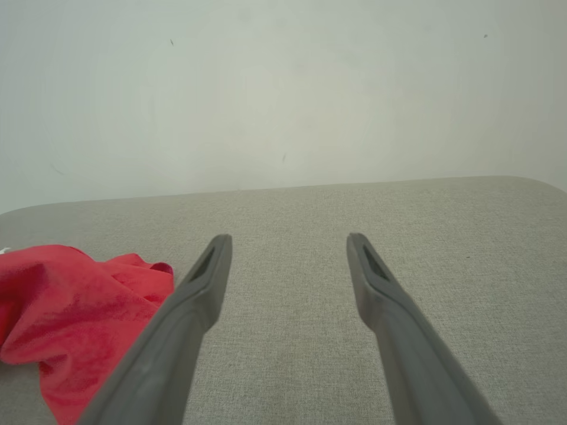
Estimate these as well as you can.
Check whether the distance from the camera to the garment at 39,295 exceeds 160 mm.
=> Yes
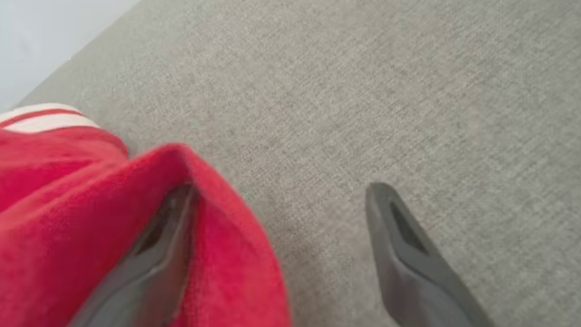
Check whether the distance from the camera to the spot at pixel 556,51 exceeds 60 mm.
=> Yes
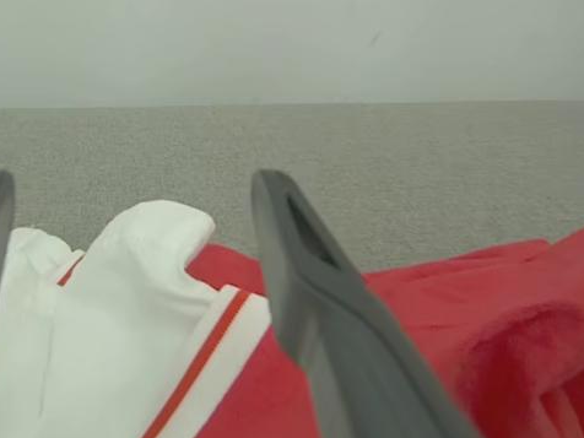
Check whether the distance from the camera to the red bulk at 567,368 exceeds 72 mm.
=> Yes
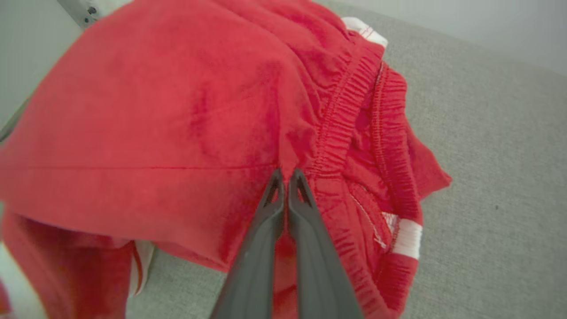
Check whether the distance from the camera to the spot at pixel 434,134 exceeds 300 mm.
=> No
